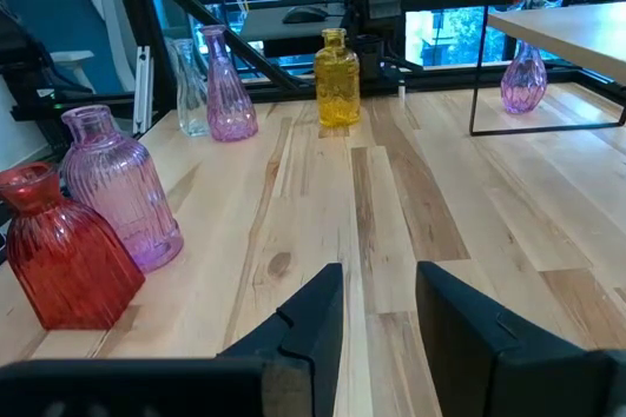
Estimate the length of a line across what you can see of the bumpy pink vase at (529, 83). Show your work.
Physical size ~ 6.1 cm
Endpoints: (506, 72), (545, 91)
Size in the image = sqrt((545 - 506)**2 + (91 - 72)**2) = 43 px
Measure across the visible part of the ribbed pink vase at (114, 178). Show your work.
Physical size ~ 11.9 cm
Endpoints: (72, 132), (179, 250)
Size in the image = sqrt((179 - 72)**2 + (250 - 132)**2) = 159 px
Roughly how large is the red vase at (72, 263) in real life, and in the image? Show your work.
Physical size ~ 11.8 cm
Endpoints: (20, 166), (107, 328)
Size in the image = sqrt((107 - 20)**2 + (328 - 166)**2) = 184 px
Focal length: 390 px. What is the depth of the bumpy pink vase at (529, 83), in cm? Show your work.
Depth = focal length * physical size / size in the image = 390 * 6.1 / 43 = 55.3 cm
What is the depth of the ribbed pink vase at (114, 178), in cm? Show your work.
Depth = focal length * physical size / size in the image = 390 * 11.9 / 159 = 29.2 cm
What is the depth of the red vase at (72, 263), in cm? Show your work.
Depth = focal length * physical size / size in the image = 390 * 11.8 / 184 = 25.0 cm
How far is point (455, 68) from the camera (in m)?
0.711
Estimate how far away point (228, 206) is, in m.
0.395
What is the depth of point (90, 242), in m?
0.255
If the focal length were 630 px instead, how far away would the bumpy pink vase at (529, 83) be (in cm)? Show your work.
Depth = focal length * physical size / size in the image = 630 * 6.1 / 43 = 89.4 cm
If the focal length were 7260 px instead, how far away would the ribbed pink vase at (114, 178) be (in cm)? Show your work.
Depth = focal length * physical size / size in the image = 7260 * 11.9 / 159 = 543.4 cm
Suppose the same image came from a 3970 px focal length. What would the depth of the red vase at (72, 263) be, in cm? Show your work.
Depth = focal length * physical size / size in the image = 3970 * 11.8 / 184 = 254.6 cm
